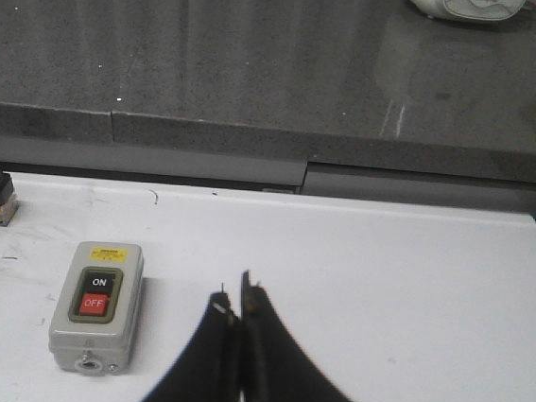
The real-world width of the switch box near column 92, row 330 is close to 60 millimetres.
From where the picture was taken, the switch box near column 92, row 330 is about 340 millimetres away.
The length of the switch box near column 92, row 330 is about 106 millimetres.
